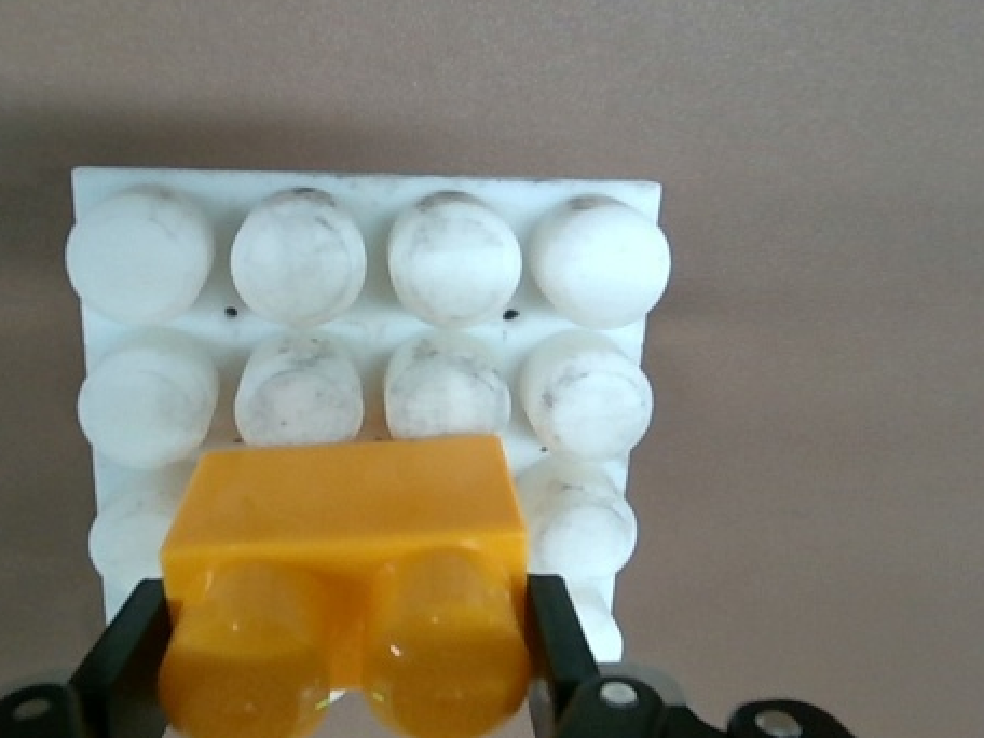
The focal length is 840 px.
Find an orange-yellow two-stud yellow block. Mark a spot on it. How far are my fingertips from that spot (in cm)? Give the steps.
Where the fingertips would meet: at (353, 612), depth ≈ 16.4 cm
Orange-yellow two-stud yellow block: at (359, 566), depth ≈ 14.0 cm
Ahead = object depth - fingertip depth = 14.0 - 16.4 = -2.4 cm
Right of the fingertips ≈ 0.2 cm
Down from the fingertips ≈ -1.7 cm
Distance = sqrt(ahead^2 + right^2 + down^2) = sqrt((-2.4)^2 + 0.2^2 + (-1.7)^2) = 2.9 cm
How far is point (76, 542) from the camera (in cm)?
20.4
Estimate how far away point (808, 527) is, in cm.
22.1
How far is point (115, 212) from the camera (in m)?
0.157
